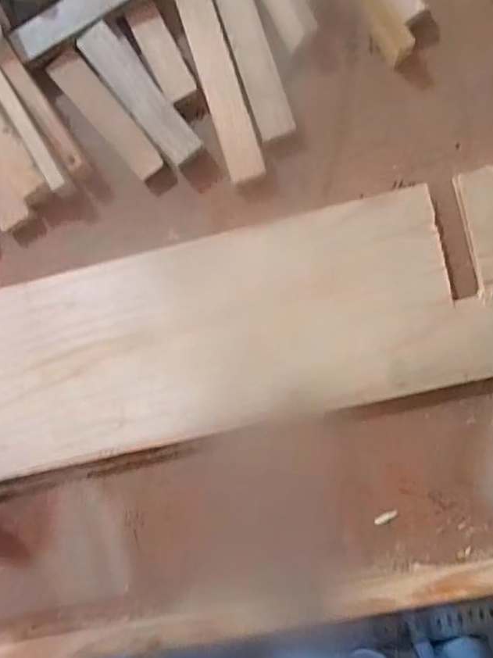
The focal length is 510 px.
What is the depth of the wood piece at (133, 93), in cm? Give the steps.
Edges: (89, 28), (192, 156)
True size ≈ 16.7 cm
Size in pixels = √((192 - 89)² + (156 - 28)²) = 164 px
Depth = focal length · true size / size in pixels = 510 · 16.7 / 164 = 51.9 cm
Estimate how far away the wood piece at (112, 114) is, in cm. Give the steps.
Edges: (57, 56), (158, 172)
True size ≈ 16.3 cm
Size in pixels = √((158 - 57)² + (172 - 56)²) = 154 px
Depth = focal length · true size / size in pixels = 510 · 16.3 / 154 = 54.0 cm
